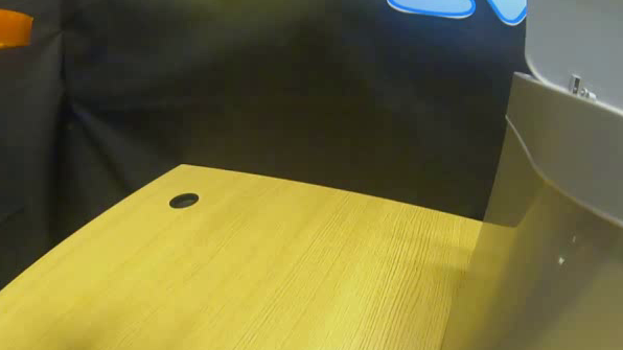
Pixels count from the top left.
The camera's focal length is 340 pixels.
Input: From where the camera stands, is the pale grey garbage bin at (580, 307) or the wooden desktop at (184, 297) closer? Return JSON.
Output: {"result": "pale grey garbage bin"}
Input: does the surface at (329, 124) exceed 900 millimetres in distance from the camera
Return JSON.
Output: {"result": false}
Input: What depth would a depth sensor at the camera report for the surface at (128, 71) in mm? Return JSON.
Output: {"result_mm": 585}
